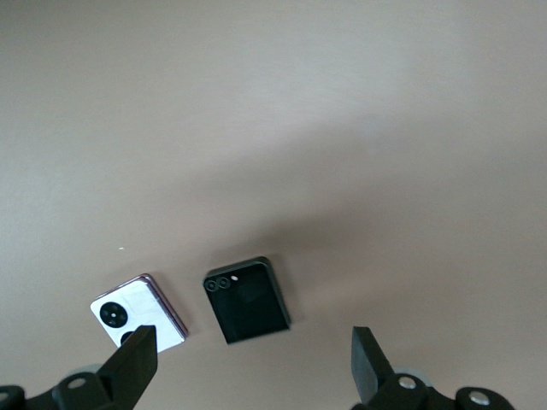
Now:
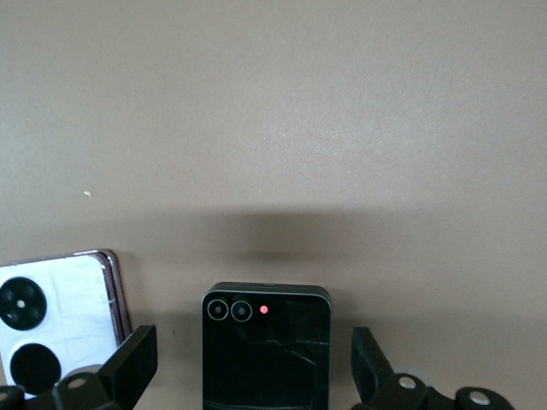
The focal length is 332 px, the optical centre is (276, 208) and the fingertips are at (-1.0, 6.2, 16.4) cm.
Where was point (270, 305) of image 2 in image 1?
[238, 274]
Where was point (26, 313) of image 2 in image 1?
[118, 318]
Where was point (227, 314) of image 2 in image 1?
[217, 286]
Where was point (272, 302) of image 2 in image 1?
[237, 273]
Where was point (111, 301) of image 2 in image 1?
[157, 299]
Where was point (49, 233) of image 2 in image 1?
[110, 275]
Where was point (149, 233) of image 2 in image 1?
[162, 258]
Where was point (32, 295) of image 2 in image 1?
[117, 309]
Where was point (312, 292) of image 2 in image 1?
[255, 262]
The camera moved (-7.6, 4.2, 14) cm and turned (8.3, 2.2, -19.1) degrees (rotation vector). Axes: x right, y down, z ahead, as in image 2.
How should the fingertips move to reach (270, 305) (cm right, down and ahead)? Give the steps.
In image 1: (238, 274)
Lens distortion: small
With the camera's turn undone = (238, 274) rotated by (-8.3, -2.2, 19.1) degrees = (195, 306)
Disparity in x = 195 − 270 = -75 px
Pixels from centre = 195 − 276 = -81 px
Depth = (focal length × move right − pixels from centre × move ahead) / disparity = (332 × (-7.6) − (-81) × 14) / (-75) = (-2523.2 − (-1134)) / (-75) = -1389.2 / (-75) = 18.5 cm
Right of the camera = (x − centre x) × depth / focal length = (270 − 276) × 18.5 / 332 = -0.3 cm
Down from the camera = (y − centre y) × depth / focal length = (305 − 208) × 18.5 / 332 = 5.4 cm
From the fingertips = (right, down, depth) − fingertips = (-0.3, 5.4, 18.5) − (-1.0, 6.2, 16.4) = (0.7, -0.8, 2.1) cm
Between the fingers? no
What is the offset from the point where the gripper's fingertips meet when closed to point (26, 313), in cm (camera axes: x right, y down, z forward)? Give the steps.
In image 1: (118, 318)
Lens distortion: small
With the camera's turn undone = (118, 318) rotated by (-8.3, -2.2, 19.1) degrees = (56, 311)
Disparity in x = 56 − 26 = 30 px
Pixels from centre = 56 − 276 = -220 px
Depth = (focal length × move right − pixels from centre × move ahead) / disparity = (332 × (-7.6) − (-220) × 14) / 30 = (-2523.2 − (-3080)) / 30 = 556.8 / 30 = 18.6 cm
Right of the camera = (x − centre x) × depth / focal length = (26 − 276) × 18.6 / 332 = -14.0 cm
Down from the camera = (y − centre y) × depth / focal length = (313 − 208) × 18.6 / 332 = 5.9 cm
From the fingertips = (right, down, depth) − fingertips = (-14.0, 5.9, 18.6) − (-1.0, 6.2, 16.4) = (-13.0, -0.3, 2.2) cm
Between the fingers? no
